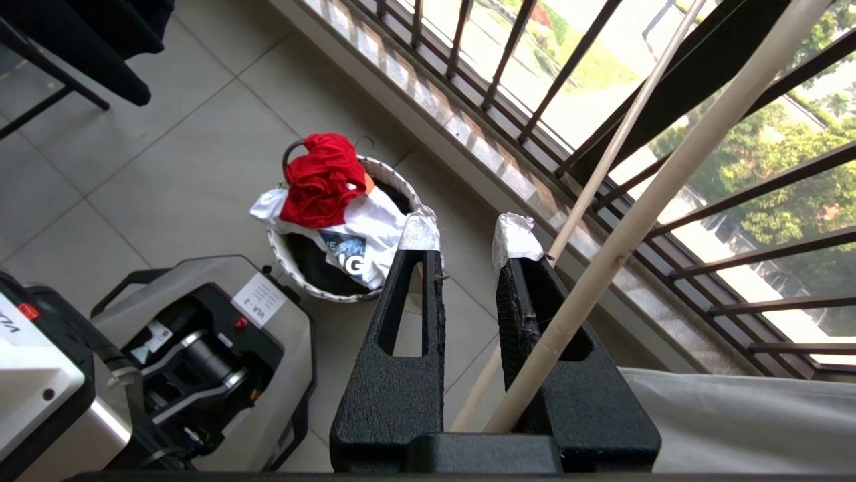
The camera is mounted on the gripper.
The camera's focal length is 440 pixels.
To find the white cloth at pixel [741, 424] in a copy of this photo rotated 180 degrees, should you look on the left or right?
left
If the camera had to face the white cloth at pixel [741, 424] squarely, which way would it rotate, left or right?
right
